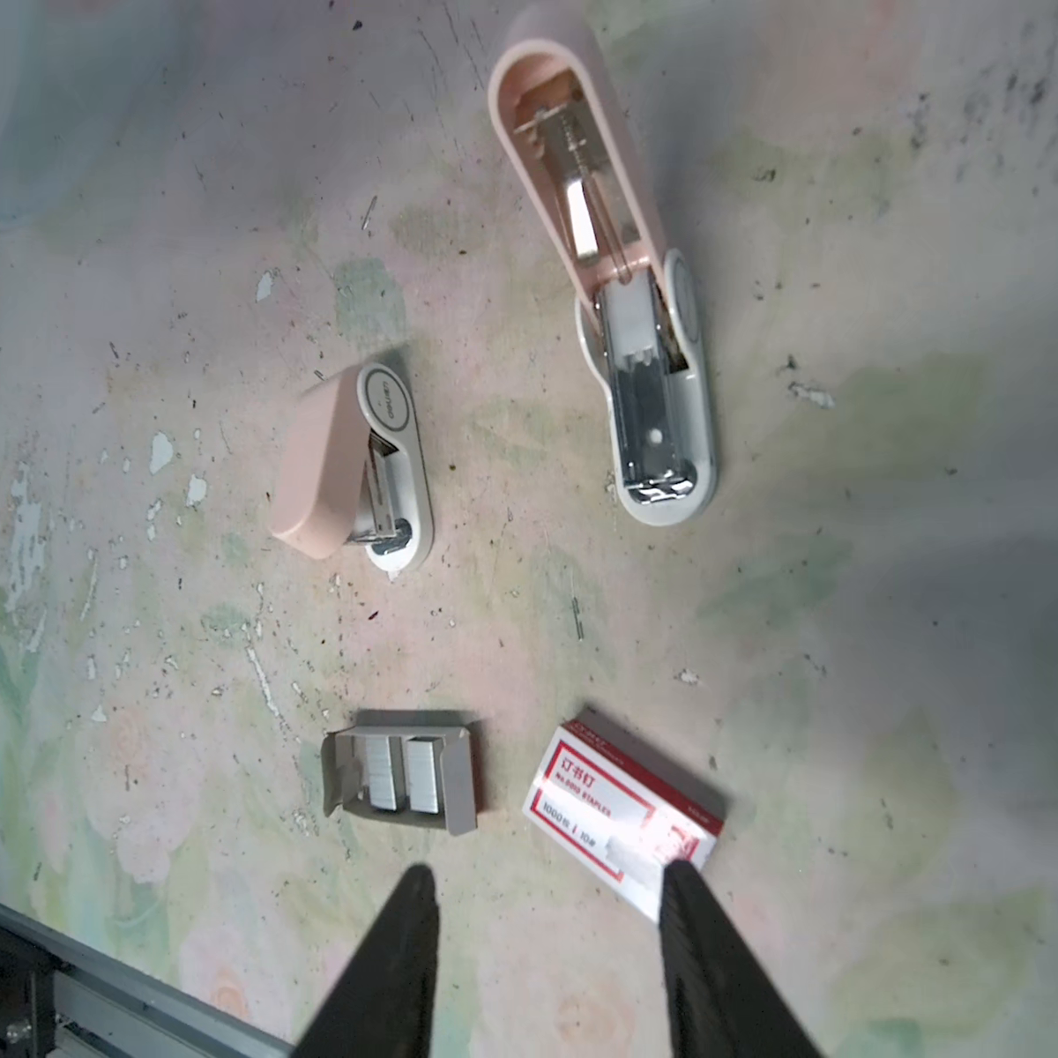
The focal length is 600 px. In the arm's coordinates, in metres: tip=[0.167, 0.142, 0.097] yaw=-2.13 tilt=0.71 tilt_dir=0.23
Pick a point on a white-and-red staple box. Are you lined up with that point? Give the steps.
White-and-red staple box: at (624, 805)
Where the gripper would land if lowered straight down: (694, 746)
Offset right in the picture ≈ -0.016 m
Offset up in the picture ≈ -0.014 m
Picture right, in the arm's axes = (cos(yaw), sin(yaw)) = (cos(-2.13), sin(-2.13)) = (-0.531, -0.848)
Picture up, in the arm's axes = (-sin(yaw), cos(yaw)) = (0.848, -0.531)
Move = offset right × picture right + offset up × picture up = -0.016 × (-0.531, -0.848) + (-0.014) × (0.848, -0.531) = (-0.003, 0.021) m
Target = tip + move = (0.167, 0.142) + (-0.003, 0.021) = (0.164, 0.163) m
Length of the move = √((-0.003)² + 0.021²) = 0.021 m
Lined up (within 0.02 m)? 0.021 ≥ 0.02, so no
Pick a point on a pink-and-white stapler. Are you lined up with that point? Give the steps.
Pink-and-white stapler: at (651, 404)
Where the gripper would land if lowered straight down: (694, 746)
Offset right in the picture ≈ -0.007 m
Offset up in the picture ≈ 0.088 m
Picture right, in the arm's axes = (cos(yaw), sin(yaw)) = (cos(-2.13), sin(-2.13)) = (-0.531, -0.848)
Picture up, in the arm's axes = (-sin(yaw), cos(yaw)) = (0.848, -0.531)
Move = offset right × picture right + offset up × picture up = -0.007 × (-0.531, -0.848) + 0.088 × (0.848, -0.531) = (0.078, -0.041) m
Target = tip + move = (0.167, 0.142) + (0.078, -0.041) = (0.245, 0.101) m
Length of the move = √(0.078² + (-0.041)²) = 0.088 m
Lined up (within 0.02 m)? 0.088 ≥ 0.02, so no
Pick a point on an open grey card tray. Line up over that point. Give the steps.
Open grey card tray: at (461, 778)
Where the gripper would land if lowered straight down: (694, 746)
Offset right in the picture ≈ -0.072 m
Offset up in the picture ≈ -0.017 m
Picture right, in the arm's axes = (cos(yaw), sin(yaw)) = (cos(-2.13), sin(-2.13)) = (-0.531, -0.848)
Picture up, in the arm's axes = (-sin(yaw), cos(yaw)) = (0.848, -0.531)
Move = offset right × picture right + offset up × picture up = -0.072 × (-0.531, -0.848) + (-0.017) × (0.848, -0.531) = (0.024, 0.070) m
Target = tip + move = (0.167, 0.142) + (0.024, 0.070) = (0.191, 0.212) m
Length of the move = √(0.024² + 0.070²) = 0.074 m
Lined up before the move (within 0.02 m)? 0.074 ≥ 0.02, so no
